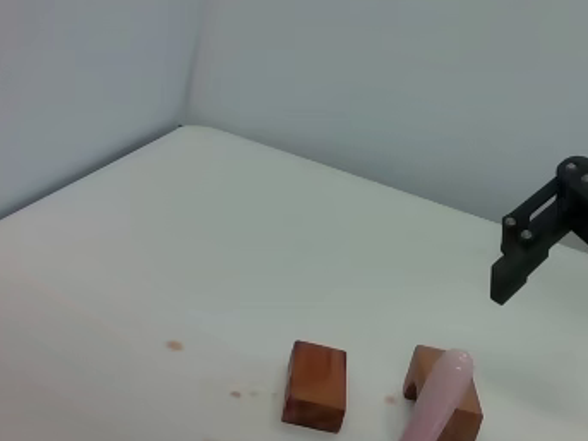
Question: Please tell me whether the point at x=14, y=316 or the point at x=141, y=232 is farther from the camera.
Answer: the point at x=141, y=232

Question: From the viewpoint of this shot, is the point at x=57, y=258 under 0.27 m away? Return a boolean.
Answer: false

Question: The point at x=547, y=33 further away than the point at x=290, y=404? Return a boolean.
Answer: true

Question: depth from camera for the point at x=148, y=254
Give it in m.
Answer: 0.659 m

